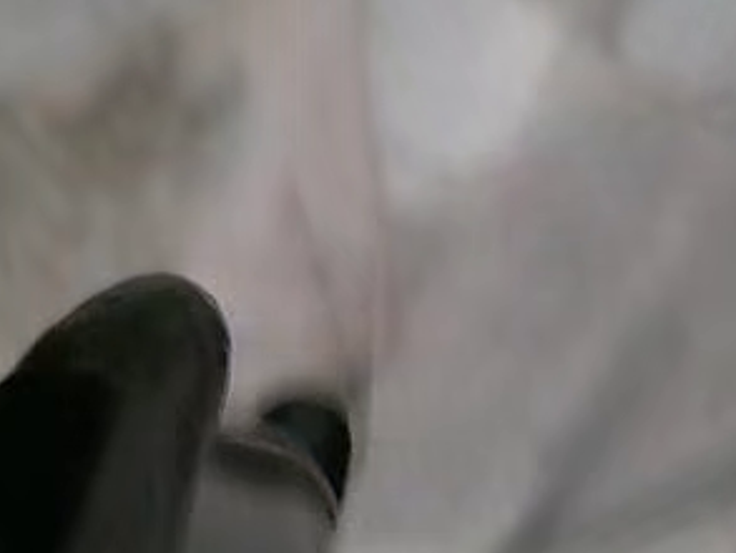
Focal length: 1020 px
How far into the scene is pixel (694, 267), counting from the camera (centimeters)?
Approximately 56.0 cm.

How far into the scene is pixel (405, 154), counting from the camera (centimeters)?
Approximately 56.4 cm.

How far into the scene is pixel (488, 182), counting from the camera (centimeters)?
Approximately 56.4 cm.

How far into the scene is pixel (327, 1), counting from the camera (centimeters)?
Approximately 55.9 cm.

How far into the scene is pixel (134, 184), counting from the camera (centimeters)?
Approximately 56.8 cm.

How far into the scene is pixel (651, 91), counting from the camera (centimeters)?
Approximately 55.6 cm.

